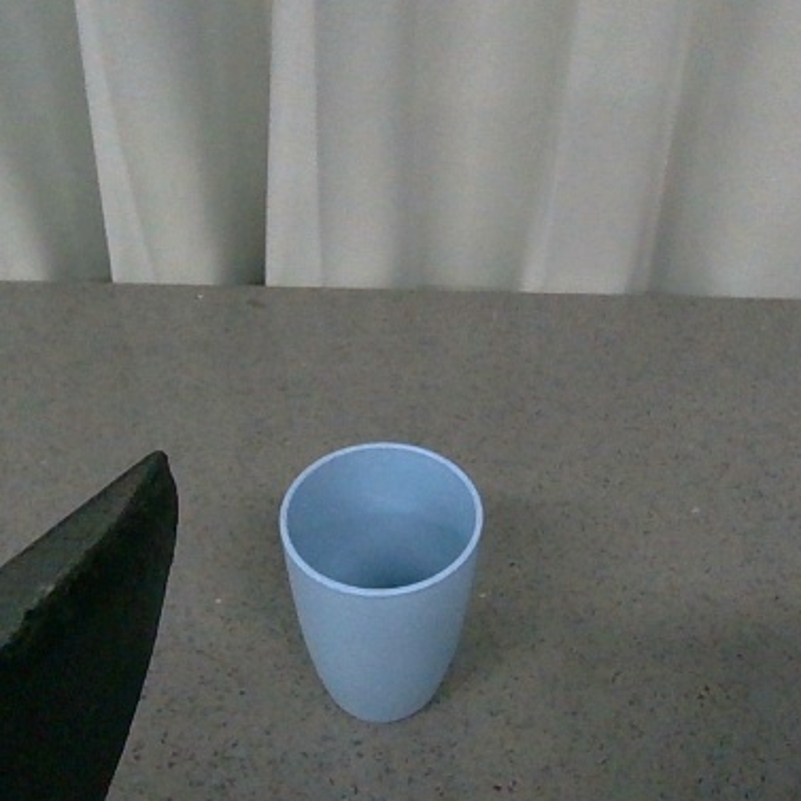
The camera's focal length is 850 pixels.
How much does the wrist need to advance for the fingertips to be even with the blue cup at [383, 517]?
20.4 cm.
how much do i slide the jaws over and up or down so they're lined up on the blue cup at [383, 517]
Left by 3.4 cm / down by 20.3 cm.
